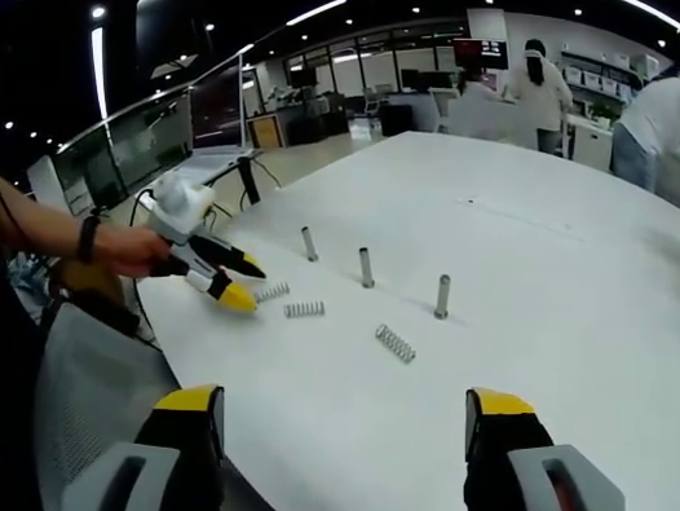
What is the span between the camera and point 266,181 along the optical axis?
3439 mm

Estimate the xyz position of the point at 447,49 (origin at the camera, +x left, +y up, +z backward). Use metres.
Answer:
(-2.173, 4.234, -4.090)

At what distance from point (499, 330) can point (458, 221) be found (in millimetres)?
244

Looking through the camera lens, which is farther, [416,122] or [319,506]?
[416,122]

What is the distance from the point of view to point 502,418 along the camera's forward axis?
0.234 ft

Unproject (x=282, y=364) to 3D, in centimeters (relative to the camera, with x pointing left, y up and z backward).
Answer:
(6.5, -12.1, -28.5)

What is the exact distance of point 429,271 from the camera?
369 mm

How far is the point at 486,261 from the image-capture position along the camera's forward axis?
1.182 feet

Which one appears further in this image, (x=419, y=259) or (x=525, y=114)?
(x=525, y=114)

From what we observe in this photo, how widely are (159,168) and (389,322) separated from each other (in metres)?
6.285

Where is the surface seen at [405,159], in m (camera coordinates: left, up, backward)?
(-0.199, 0.295, -0.789)

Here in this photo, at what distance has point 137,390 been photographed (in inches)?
9.43

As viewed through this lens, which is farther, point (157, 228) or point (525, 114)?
point (525, 114)

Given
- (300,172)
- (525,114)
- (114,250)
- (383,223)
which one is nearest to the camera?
(114,250)

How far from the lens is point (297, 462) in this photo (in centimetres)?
19.0

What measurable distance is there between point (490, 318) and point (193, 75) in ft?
22.101

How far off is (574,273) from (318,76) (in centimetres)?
629.1

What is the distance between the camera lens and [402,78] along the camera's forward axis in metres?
4.417

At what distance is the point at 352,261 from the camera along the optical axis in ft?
1.363

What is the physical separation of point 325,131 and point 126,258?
527.3 centimetres

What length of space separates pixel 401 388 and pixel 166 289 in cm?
45.8

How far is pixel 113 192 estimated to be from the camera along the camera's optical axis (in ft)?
14.276

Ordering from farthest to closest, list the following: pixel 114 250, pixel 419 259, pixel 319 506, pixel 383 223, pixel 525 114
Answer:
pixel 525 114 > pixel 383 223 > pixel 419 259 > pixel 114 250 > pixel 319 506
